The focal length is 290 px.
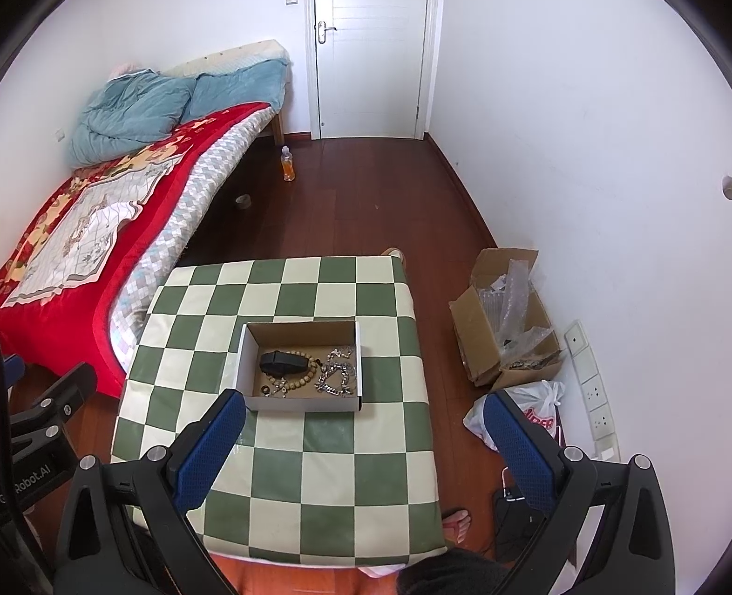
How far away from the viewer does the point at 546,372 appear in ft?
2.44

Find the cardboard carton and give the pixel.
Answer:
[497, 329]

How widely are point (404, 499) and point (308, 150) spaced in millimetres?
2269

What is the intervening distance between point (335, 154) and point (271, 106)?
0.61 meters

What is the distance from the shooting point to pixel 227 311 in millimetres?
526

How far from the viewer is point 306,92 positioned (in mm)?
1803

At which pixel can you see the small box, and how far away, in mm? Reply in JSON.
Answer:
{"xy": [300, 403], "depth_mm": 379}

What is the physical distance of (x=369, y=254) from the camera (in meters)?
1.28

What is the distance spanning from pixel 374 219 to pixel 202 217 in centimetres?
86.4

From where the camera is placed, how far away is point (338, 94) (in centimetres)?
184.4

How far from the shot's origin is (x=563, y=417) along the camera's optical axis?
2.329ft

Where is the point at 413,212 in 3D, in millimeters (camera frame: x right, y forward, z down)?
(255, 1497, -462)

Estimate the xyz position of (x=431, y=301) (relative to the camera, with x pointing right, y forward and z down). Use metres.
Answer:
(0.263, 1.128, 0.016)

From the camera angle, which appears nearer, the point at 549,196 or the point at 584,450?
the point at 584,450

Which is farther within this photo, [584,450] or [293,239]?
[293,239]

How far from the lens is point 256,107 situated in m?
1.39

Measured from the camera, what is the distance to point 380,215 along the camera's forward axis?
1.47 meters

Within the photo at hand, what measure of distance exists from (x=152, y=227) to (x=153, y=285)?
206 millimetres
